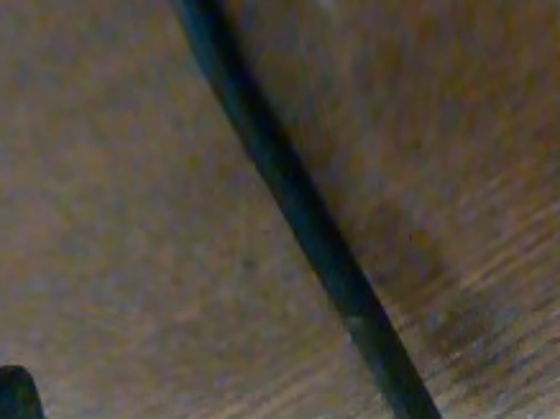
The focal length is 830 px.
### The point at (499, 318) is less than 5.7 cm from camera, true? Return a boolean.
False

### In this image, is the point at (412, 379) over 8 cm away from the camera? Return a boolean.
True

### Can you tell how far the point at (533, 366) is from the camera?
12.1 cm.

